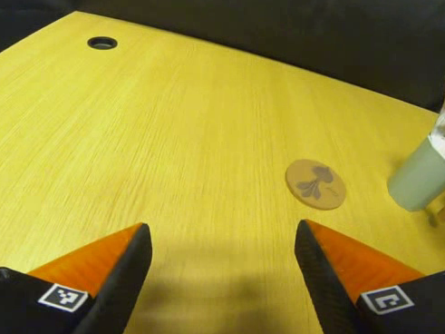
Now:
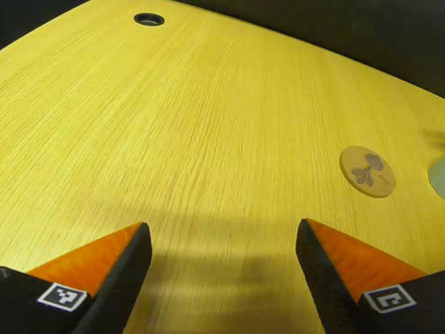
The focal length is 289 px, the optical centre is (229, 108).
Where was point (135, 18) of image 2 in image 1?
[89, 42]
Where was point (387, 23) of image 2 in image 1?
[342, 32]
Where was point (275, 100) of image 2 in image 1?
[221, 117]
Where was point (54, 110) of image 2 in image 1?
[8, 136]
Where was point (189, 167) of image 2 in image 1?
[129, 187]
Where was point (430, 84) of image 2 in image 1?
[392, 90]
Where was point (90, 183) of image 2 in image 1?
[38, 204]
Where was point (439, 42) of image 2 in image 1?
[398, 47]
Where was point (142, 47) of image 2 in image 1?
[94, 71]
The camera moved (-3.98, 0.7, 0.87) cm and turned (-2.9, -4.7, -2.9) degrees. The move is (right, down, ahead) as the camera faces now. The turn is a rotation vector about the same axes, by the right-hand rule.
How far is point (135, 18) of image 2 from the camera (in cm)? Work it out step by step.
Same point in image 1: (89, 42)
Lens distortion: too large to triangulate
Depth by eye ≈ 44.0 cm
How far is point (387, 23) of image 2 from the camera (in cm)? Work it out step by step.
Same point in image 1: (342, 32)
Lens distortion: too large to triangulate
Depth by eye ≈ 51.6 cm
